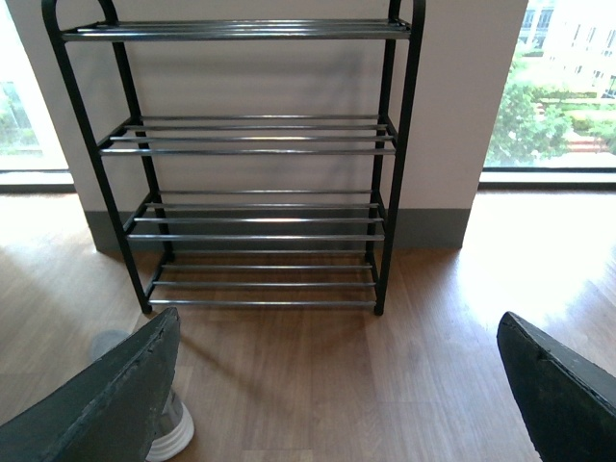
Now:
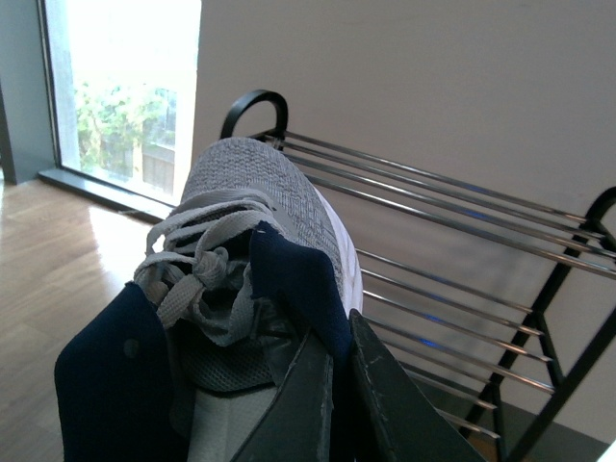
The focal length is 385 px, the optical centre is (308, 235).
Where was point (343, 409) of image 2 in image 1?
on the gripper
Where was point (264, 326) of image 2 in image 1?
moved
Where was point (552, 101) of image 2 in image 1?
out of view
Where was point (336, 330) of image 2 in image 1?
on the gripper
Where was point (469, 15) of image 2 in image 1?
out of view
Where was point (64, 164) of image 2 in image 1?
out of view
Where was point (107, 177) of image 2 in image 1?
out of view
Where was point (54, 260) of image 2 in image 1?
out of view
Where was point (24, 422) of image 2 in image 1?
out of view
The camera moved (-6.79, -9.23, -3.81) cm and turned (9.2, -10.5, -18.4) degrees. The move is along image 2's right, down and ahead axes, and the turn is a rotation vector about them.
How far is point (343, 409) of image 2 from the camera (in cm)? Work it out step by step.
Match in image 1: it moves with the camera, so can't triangulate
Depth ≈ 8.0 cm
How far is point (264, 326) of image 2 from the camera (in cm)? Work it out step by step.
Match in image 1: it moved, so can't triangulate
Depth ≈ 10.9 cm
